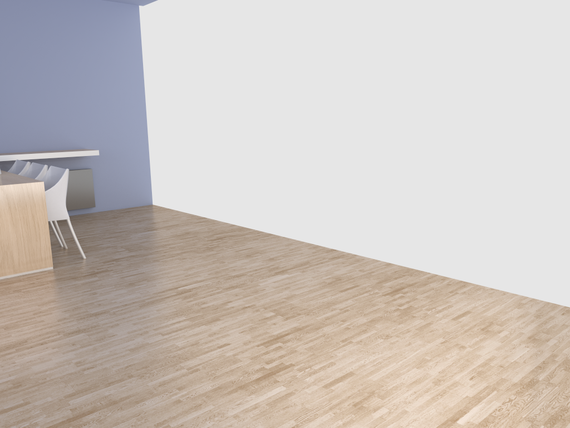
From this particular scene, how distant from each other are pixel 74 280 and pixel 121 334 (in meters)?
1.18

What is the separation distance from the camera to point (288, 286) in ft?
11.5

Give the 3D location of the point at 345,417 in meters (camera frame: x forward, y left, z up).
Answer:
(1.96, -0.24, -0.81)

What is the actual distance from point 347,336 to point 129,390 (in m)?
1.15

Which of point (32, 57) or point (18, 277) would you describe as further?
point (32, 57)

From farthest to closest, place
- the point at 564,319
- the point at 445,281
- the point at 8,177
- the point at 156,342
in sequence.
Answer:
1. the point at 8,177
2. the point at 445,281
3. the point at 564,319
4. the point at 156,342

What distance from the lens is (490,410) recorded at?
199 centimetres

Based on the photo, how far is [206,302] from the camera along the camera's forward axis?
323 cm

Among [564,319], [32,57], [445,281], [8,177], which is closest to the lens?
[564,319]

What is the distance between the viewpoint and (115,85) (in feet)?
21.4

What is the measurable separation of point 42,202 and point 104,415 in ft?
7.98

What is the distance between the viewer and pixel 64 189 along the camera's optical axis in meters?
4.18

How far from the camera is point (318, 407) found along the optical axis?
2.03 metres

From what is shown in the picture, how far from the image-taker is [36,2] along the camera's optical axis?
5788mm

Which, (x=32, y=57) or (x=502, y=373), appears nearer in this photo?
(x=502, y=373)

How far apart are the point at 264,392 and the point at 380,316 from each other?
106cm

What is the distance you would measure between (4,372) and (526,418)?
233 cm

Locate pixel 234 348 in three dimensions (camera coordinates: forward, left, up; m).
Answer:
(2.58, 0.27, -0.70)

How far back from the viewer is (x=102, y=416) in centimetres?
200

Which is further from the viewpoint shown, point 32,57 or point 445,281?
point 32,57

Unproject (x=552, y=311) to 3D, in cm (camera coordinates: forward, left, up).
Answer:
(298, -162, -59)

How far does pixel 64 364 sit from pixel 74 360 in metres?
0.05

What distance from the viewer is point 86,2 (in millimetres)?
6155
